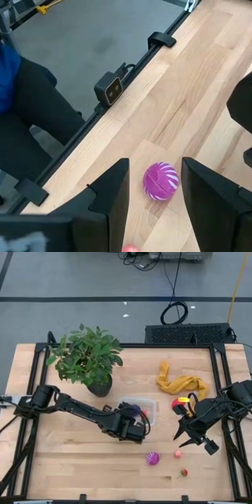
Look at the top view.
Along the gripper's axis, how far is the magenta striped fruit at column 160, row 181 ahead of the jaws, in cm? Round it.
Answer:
around 18 cm
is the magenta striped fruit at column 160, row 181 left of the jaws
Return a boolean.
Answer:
false
